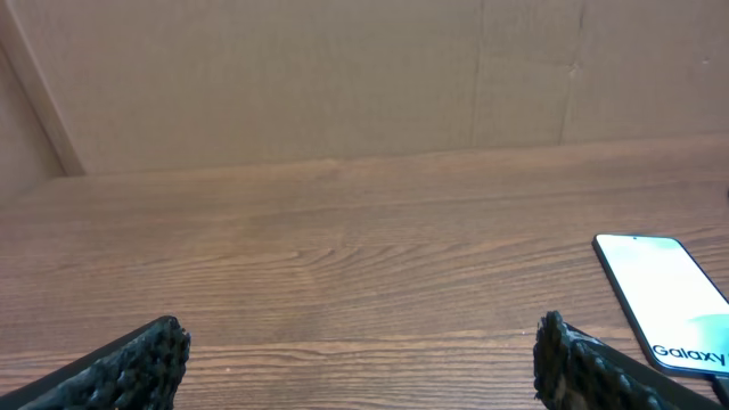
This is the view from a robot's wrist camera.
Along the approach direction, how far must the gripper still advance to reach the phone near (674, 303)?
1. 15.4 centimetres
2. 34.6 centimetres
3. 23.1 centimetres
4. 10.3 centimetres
1. 15.4 centimetres
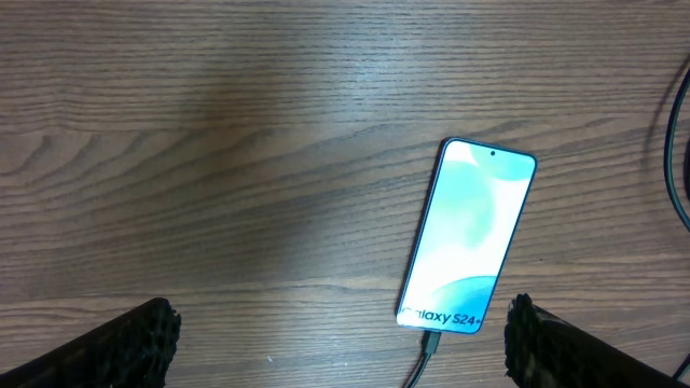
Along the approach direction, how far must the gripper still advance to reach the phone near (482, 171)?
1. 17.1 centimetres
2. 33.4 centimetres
1. 17.1 centimetres
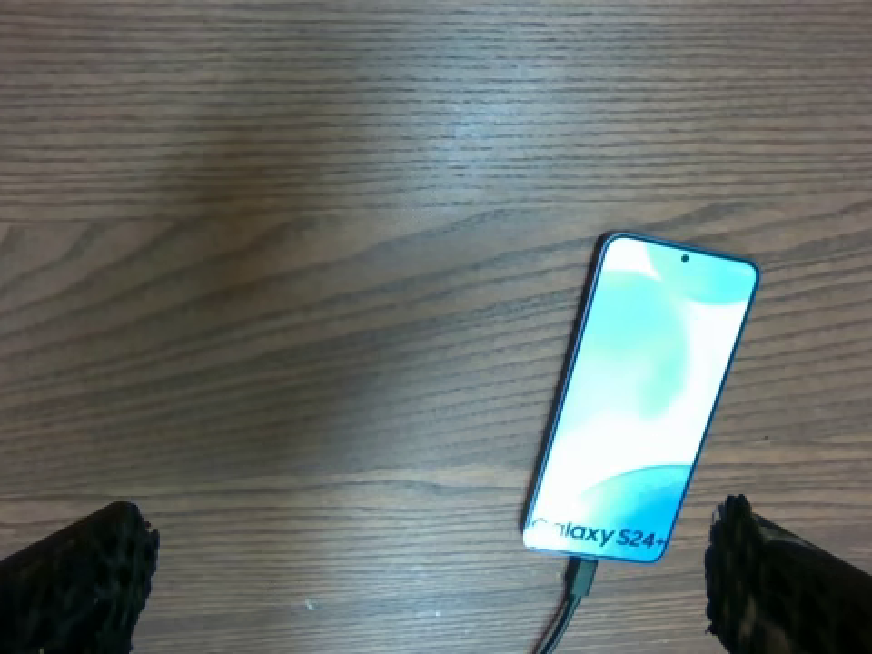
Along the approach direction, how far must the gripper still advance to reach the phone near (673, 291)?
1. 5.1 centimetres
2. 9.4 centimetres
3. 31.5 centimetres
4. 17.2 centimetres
4. 17.2 centimetres
